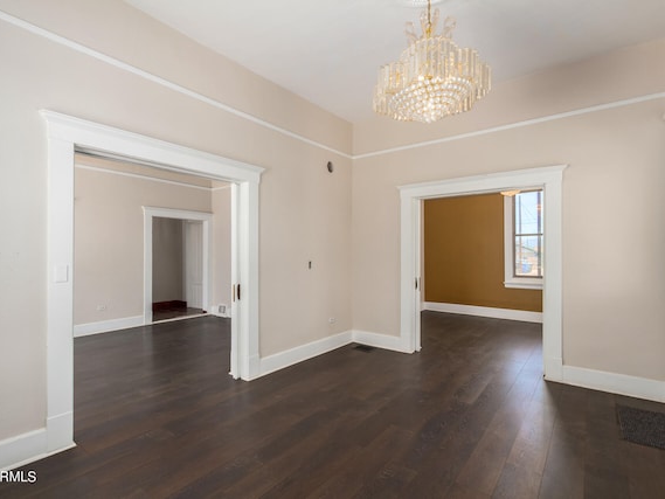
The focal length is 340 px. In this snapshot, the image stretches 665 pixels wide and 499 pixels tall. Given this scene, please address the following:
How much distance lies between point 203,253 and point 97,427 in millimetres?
5101

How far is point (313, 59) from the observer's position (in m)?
3.54

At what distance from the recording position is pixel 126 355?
14.6ft

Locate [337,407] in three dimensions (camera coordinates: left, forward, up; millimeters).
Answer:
(-40, 3036, -1390)

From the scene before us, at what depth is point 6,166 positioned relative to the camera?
2145mm

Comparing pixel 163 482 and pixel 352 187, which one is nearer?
pixel 163 482

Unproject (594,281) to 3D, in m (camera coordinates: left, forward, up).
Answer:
(-2.61, 3.46, -0.31)

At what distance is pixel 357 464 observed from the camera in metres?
2.22

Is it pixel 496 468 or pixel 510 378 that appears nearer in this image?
pixel 496 468

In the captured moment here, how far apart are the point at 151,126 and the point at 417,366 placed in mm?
3735

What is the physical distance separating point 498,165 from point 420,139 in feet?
3.51

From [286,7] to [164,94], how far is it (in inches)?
50.1

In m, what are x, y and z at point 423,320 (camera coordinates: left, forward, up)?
(-1.80, 6.84, -1.41)

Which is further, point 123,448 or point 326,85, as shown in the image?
point 326,85

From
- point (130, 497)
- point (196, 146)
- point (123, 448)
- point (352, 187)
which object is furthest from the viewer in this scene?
point (352, 187)

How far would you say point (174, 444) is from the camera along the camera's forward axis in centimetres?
243

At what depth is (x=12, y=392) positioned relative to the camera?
2.17 metres

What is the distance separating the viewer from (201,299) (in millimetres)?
7995

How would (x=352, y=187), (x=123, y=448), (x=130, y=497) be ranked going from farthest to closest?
(x=352, y=187) > (x=123, y=448) > (x=130, y=497)

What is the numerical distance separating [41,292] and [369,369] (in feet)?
10.3

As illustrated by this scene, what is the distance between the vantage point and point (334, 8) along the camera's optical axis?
9.22ft

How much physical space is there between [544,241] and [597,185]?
0.72m

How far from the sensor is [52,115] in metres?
2.29
